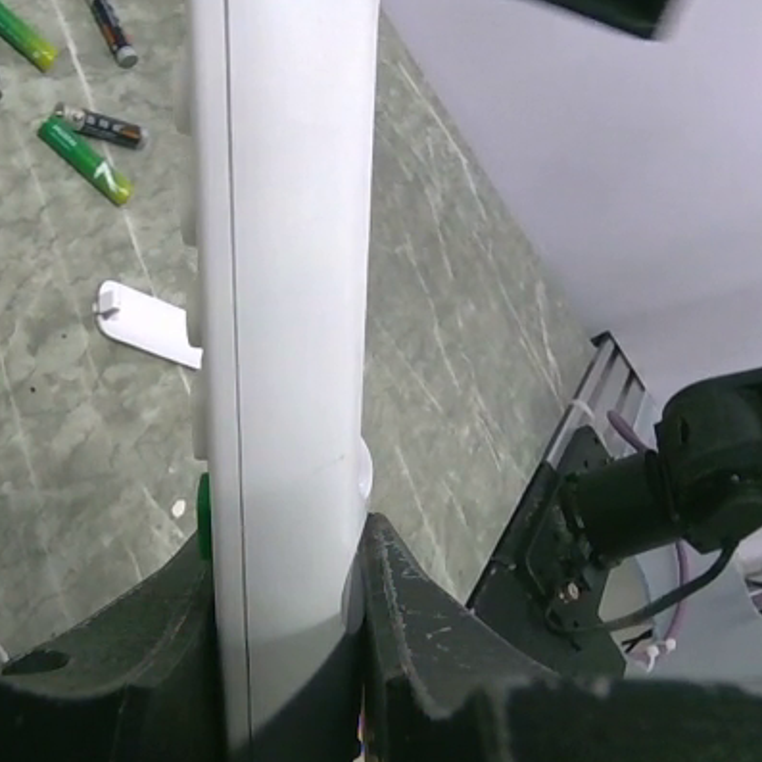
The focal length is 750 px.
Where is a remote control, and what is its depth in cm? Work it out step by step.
Position in the image: (285, 357)
Endpoints: (202, 433), (359, 433)
Size in the image = 359 − 202 = 157 px
Real size ≈ 1.7 cm
Depth = focal length × real size / size in the image = 750 × 1.7 / 157 = 8.1 cm
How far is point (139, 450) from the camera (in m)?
0.281
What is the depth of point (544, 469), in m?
0.519
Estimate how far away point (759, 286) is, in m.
0.666
